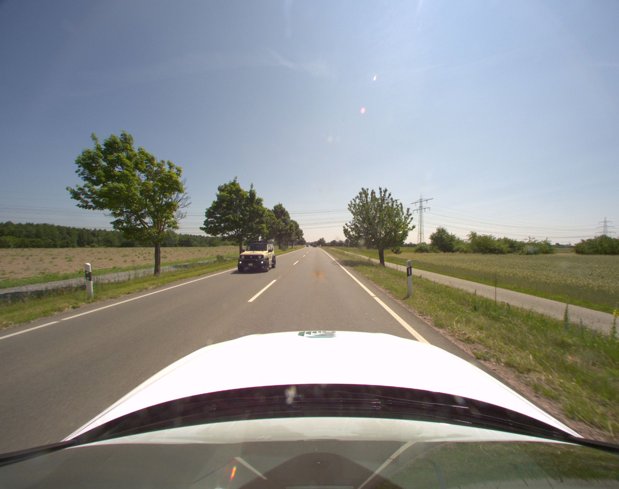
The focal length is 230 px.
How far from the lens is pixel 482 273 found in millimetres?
17525

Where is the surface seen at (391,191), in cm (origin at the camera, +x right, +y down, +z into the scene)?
(664, -436, 1992)

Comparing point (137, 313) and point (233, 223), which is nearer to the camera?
point (137, 313)

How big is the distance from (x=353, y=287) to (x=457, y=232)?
158 feet

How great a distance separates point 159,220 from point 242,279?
664 centimetres

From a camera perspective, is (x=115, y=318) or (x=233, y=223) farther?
(x=233, y=223)

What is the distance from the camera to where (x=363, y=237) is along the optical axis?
1984cm

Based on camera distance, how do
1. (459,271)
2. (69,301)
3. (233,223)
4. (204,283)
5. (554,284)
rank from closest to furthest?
1. (69,301)
2. (204,283)
3. (554,284)
4. (459,271)
5. (233,223)

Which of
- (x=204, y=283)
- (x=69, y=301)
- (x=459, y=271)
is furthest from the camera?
(x=459, y=271)

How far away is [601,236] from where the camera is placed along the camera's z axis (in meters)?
46.9

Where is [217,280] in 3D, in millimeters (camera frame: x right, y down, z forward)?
(-4170, 1612, 10041)

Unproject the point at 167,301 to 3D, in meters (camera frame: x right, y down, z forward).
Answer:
(-4.06, 1.60, 6.42)

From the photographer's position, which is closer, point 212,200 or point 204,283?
point 204,283

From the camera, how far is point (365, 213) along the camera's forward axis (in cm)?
1844

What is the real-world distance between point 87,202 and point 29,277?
9.16m

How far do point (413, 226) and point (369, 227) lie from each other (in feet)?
11.9

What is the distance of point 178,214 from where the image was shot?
16.3 metres

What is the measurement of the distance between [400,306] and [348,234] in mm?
15808

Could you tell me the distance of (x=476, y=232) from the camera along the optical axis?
46705 mm

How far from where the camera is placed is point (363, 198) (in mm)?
20230

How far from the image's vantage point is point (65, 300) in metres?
7.13

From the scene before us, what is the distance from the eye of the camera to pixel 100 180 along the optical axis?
443 inches

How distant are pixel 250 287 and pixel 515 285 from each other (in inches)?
594
